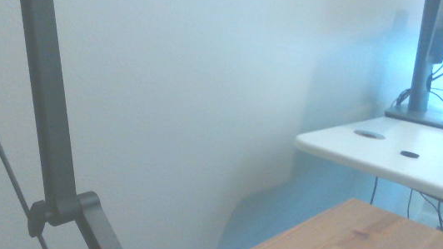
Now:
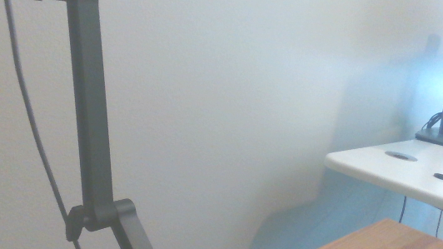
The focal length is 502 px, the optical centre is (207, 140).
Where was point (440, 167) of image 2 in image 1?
[409, 145]
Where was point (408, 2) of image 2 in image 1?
out of view
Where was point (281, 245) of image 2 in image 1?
[255, 225]
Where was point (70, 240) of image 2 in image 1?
[33, 236]
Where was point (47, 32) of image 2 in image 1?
[4, 23]
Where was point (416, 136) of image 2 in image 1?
[385, 113]
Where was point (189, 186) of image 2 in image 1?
[160, 173]
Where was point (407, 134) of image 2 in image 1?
[377, 112]
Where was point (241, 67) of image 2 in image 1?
[208, 51]
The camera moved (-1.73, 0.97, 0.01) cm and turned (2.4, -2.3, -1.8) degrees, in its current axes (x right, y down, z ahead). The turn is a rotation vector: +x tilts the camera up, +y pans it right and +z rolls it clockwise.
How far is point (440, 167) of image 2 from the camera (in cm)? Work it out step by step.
Same point in image 1: (409, 145)
Lens distortion: small
Without the rotation = (409, 145) rotated by (-2.4, 2.3, 1.8) degrees = (433, 173)
Shift in x = 433 − 440 = -7 px, too small to triangulate
Depth by eye ≈ 100.4 cm
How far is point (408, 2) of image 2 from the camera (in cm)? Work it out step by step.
Same point in image 1: out of view, so can't triangulate
Depth by eye ≈ 118.9 cm
